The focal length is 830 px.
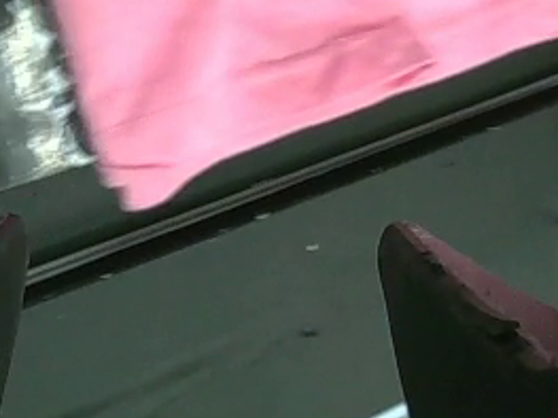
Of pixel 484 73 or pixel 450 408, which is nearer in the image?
pixel 450 408

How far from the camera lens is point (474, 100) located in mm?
343

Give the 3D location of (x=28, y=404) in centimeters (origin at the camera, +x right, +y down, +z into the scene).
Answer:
(-8.8, 6.9, 29.1)

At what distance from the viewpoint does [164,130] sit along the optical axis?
259 millimetres

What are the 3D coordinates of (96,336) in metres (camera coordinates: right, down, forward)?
(-0.065, 0.045, 0.294)

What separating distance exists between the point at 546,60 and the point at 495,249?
85mm

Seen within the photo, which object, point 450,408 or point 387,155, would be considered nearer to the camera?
point 450,408

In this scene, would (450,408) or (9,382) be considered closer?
(450,408)

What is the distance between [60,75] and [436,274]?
16.4cm

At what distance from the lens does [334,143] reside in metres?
0.32

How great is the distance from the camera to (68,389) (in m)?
0.30

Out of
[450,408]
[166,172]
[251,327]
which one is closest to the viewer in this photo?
[450,408]

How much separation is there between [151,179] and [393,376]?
16.7 centimetres

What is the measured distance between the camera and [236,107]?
10.70 inches

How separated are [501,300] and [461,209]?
0.25 meters

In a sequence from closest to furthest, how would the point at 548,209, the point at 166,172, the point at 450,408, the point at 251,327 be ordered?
the point at 450,408
the point at 166,172
the point at 251,327
the point at 548,209

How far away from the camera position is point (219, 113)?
0.27 metres

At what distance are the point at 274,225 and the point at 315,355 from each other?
0.215ft

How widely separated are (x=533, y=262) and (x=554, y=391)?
0.32m

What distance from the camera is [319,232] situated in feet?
1.06

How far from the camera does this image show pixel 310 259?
12.88 inches

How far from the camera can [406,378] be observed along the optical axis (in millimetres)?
143

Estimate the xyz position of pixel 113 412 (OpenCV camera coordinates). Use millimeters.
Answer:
(-62, 75, 310)
